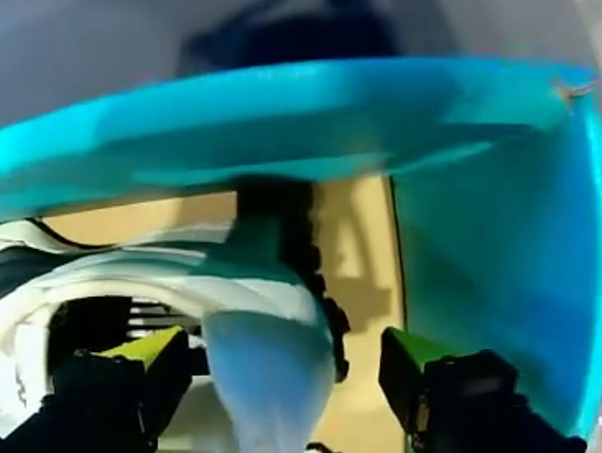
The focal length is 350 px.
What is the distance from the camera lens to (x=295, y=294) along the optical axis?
0.104 meters

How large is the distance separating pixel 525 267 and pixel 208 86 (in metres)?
0.088

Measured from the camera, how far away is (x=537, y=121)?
0.064 m

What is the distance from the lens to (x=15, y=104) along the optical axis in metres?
0.172

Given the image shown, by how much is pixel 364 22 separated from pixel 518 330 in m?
0.186

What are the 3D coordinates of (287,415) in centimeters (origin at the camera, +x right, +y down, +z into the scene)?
(-0.3, 4.5, 7.3)

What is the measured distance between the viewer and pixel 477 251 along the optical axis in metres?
0.107

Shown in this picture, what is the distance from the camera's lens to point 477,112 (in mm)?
62

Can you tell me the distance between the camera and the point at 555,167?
6.3 cm

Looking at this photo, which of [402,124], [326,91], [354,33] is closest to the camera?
[326,91]

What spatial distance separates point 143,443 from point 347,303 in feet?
0.456

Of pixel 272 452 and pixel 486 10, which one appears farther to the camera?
pixel 486 10

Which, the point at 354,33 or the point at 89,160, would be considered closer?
the point at 89,160

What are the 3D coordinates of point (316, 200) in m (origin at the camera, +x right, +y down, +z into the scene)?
(0.008, -0.014, 0.183)

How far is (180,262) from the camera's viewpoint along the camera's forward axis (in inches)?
4.10

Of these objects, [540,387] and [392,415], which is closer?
[540,387]

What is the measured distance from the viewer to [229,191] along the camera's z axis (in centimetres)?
18.0

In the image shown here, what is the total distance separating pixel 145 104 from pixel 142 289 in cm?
6.3

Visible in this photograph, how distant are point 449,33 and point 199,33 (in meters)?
0.161

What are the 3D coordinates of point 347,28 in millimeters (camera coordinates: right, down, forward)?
(29, -118, 184)

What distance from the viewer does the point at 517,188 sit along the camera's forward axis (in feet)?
0.260

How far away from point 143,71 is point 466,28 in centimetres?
21.2

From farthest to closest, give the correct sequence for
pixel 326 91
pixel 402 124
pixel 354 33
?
pixel 354 33 > pixel 402 124 > pixel 326 91
